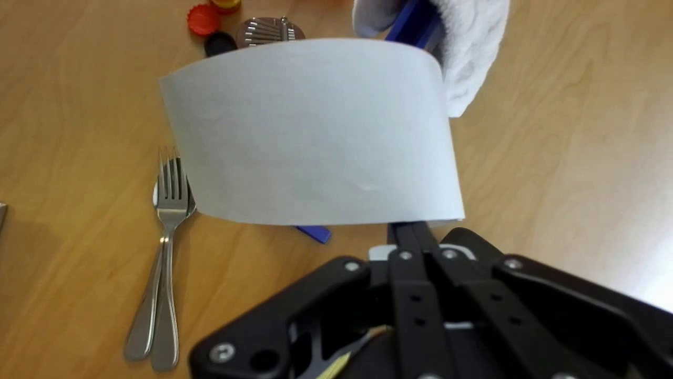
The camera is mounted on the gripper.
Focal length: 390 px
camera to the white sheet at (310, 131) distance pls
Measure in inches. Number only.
5.3

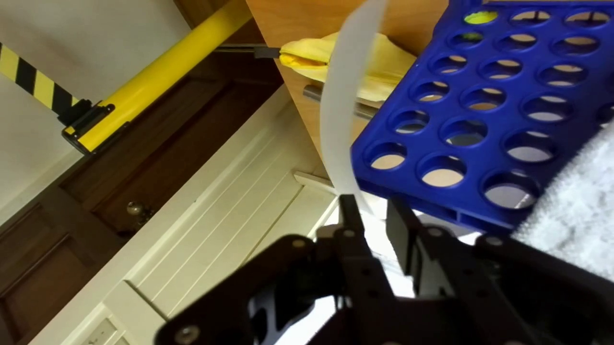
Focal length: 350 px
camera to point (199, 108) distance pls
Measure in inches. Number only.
63.5

